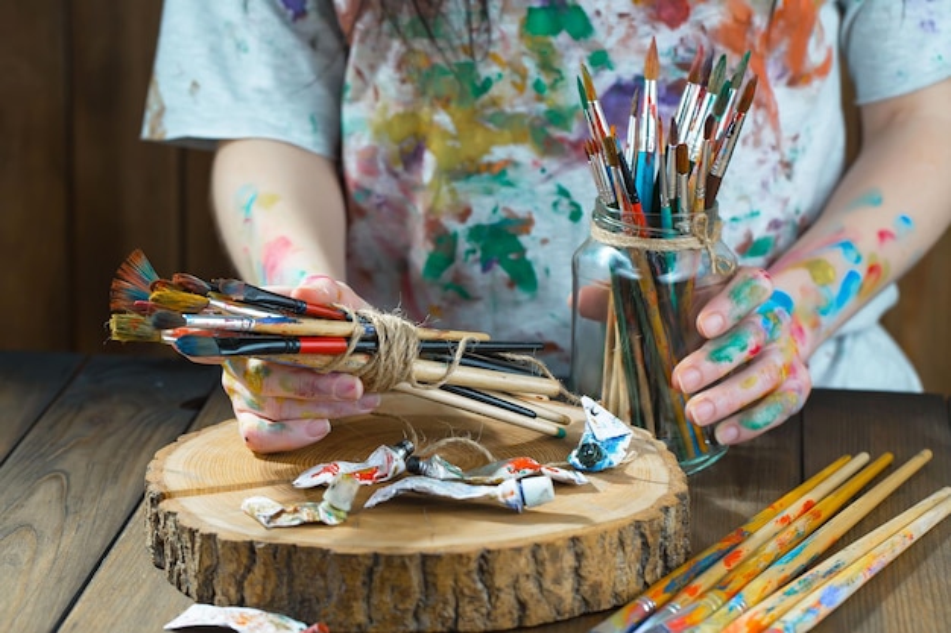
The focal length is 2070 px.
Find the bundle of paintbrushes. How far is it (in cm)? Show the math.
Pixel: (338, 342)
Edge pixels: (114, 292), (561, 392)
Size in pixels = sqrt((561 - 114)**2 + (392 - 292)**2) = 458 px
Physical size ~ 24.7 cm
Distance = focal length * physical size / size in pixels = 2070 * 24.7 / 458 = 111.6 cm
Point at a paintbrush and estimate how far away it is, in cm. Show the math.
Pixel: (319, 345)
Edge pixels: (176, 345), (535, 348)
Size in pixels = sqrt((535 - 176)**2 + (348 - 345)**2) = 359 px
Physical size ~ 18.8 cm
Distance = focal length * physical size / size in pixels = 2070 * 18.8 / 359 = 108.4 cm
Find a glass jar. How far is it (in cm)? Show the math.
Pixel: (646, 319)
Edge pixels: (643, 216), (688, 474)
Size in pixels = sqrt((688 - 643)**2 + (474 - 216)**2) = 262 px
Physical size ~ 15.2 cm
Distance = focal length * physical size / size in pixels = 2070 * 15.2 / 262 = 120.1 cm
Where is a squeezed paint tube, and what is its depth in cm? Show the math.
Pixel: (467, 491)
Edge pixels: (374, 492), (553, 492)
Size in pixels = 553 - 374 = 179 px
Physical size ~ 9.3 cm
Distance = focal length * physical size / size in pixels = 2070 * 9.3 / 179 = 107.5 cm
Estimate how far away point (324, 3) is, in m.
1.440
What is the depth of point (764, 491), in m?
1.219
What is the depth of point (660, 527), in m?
1.084
